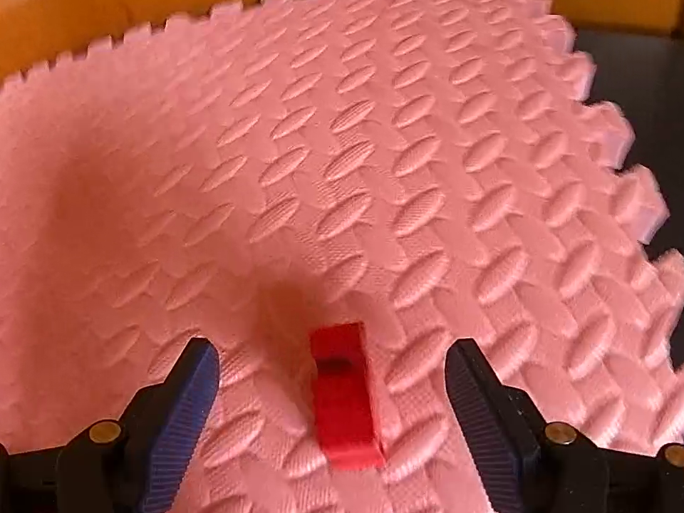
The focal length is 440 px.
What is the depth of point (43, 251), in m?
0.209
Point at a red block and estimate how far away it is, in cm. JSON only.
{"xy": [344, 392], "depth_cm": 11.2}
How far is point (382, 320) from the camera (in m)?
0.155
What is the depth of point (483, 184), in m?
0.179
